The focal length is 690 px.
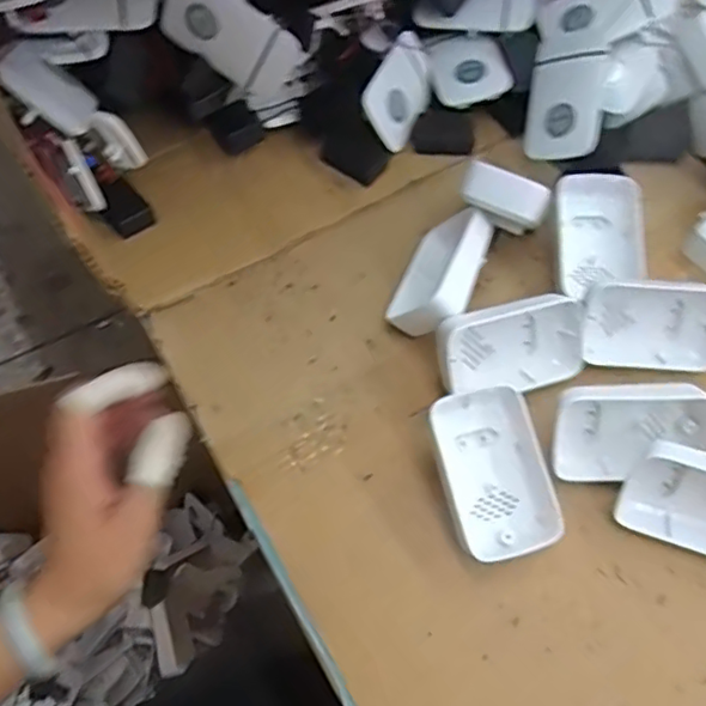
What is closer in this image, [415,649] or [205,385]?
[415,649]

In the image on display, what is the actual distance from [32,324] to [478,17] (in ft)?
3.685

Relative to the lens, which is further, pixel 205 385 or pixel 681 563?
pixel 205 385

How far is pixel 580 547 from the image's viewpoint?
1.342 ft

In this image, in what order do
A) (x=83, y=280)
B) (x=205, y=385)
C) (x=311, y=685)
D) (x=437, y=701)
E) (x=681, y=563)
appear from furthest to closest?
(x=83, y=280)
(x=311, y=685)
(x=205, y=385)
(x=681, y=563)
(x=437, y=701)

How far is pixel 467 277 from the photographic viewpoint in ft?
1.500

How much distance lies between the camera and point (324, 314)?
1.628 ft

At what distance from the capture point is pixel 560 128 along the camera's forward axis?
1.749ft

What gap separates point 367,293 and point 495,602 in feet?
0.752

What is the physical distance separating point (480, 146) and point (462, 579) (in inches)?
14.00

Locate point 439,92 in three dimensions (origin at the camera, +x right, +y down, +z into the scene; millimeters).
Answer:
(73, -218, 577)

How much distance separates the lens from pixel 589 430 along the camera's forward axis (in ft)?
1.431

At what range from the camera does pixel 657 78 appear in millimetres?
556

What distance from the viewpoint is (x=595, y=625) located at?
387 mm

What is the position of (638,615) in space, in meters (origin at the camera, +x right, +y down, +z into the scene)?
(0.163, 0.150, 0.393)

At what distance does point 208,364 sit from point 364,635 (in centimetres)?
20.3

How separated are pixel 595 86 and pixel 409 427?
29.9 centimetres

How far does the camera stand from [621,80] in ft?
1.784

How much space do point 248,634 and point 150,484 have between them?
224 mm

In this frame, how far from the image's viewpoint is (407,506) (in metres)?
0.424

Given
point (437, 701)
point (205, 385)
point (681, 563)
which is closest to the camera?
point (437, 701)

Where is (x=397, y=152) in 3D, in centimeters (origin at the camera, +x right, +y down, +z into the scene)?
(3.7, -16.6, 57.0)

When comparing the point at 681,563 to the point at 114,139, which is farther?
the point at 114,139
